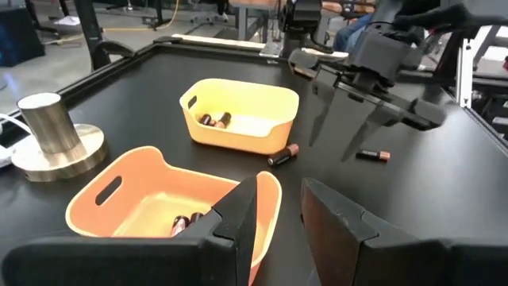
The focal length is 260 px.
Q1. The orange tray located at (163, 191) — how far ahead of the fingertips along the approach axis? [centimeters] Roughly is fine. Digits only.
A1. 16

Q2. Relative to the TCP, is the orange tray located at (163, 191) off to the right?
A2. No.

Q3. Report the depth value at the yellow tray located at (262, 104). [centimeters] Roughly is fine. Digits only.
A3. 42

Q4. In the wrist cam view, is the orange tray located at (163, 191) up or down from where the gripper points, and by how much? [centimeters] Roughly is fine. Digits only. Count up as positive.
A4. -9

